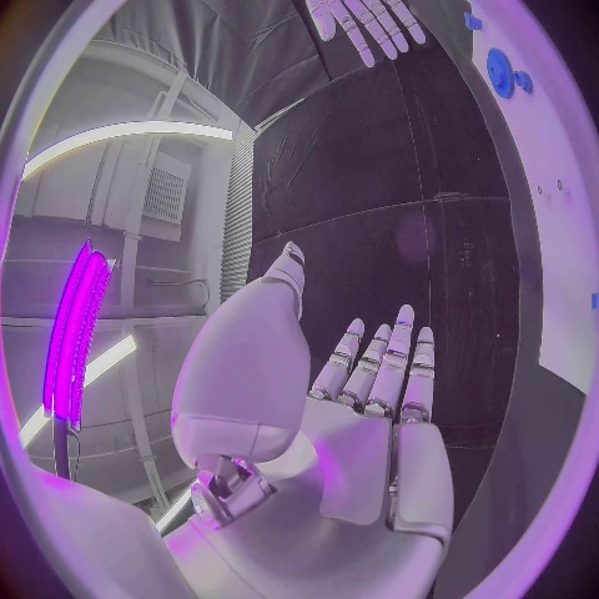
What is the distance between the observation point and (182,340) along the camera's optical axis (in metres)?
1.54

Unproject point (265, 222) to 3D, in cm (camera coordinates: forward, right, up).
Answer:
(104.6, -23.8, 41.8)

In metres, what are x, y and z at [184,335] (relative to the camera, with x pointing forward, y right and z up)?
(1.618, -1.326, -0.300)

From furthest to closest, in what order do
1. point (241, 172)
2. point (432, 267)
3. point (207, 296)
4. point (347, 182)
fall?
point (207, 296) → point (241, 172) → point (347, 182) → point (432, 267)

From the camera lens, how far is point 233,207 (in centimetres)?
131.4

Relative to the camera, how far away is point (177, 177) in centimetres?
147.0

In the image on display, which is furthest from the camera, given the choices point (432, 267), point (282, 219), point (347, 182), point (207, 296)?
point (207, 296)

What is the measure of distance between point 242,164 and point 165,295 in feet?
4.57

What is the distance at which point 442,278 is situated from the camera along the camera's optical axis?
485 millimetres

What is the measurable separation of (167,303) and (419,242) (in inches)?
87.38

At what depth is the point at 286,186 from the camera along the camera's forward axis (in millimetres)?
928

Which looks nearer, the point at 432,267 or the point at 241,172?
the point at 432,267

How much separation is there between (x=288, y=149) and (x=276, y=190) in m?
0.24

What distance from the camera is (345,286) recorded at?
2.398 feet

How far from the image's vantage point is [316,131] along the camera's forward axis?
0.79 m

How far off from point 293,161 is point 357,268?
0.66 m

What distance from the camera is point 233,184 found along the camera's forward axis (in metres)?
1.32

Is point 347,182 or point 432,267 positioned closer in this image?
point 432,267

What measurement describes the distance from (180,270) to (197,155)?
1.23 metres

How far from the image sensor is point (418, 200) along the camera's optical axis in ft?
1.70

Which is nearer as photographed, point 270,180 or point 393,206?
point 393,206

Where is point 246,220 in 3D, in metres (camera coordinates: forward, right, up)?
(1.194, -0.421, 0.502)

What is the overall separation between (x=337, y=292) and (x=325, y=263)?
12.8cm
